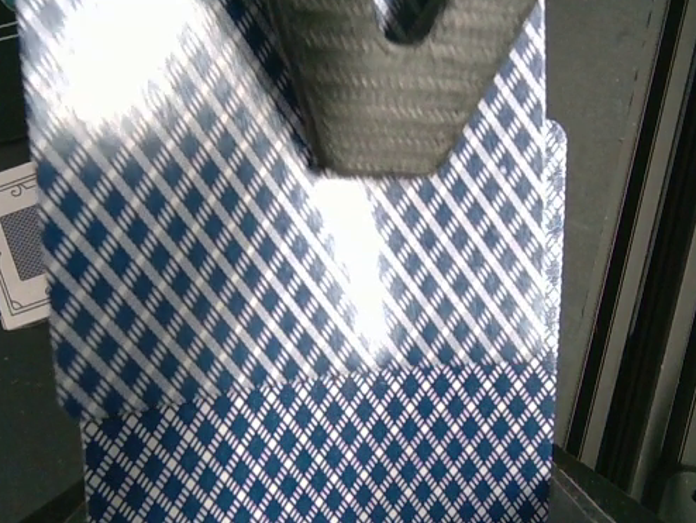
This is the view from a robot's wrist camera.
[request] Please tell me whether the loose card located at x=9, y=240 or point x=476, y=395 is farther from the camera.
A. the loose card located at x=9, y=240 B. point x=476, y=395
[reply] A. the loose card located at x=9, y=240
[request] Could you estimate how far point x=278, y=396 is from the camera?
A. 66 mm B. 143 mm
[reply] A. 66 mm
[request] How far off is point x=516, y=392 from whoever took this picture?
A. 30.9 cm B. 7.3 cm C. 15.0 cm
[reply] B. 7.3 cm
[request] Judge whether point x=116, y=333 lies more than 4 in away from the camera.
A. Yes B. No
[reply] B. No
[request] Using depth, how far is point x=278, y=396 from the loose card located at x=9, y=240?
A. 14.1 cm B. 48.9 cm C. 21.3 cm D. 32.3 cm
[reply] C. 21.3 cm
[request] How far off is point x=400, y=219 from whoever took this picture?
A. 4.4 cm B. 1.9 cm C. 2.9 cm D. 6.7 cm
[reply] D. 6.7 cm
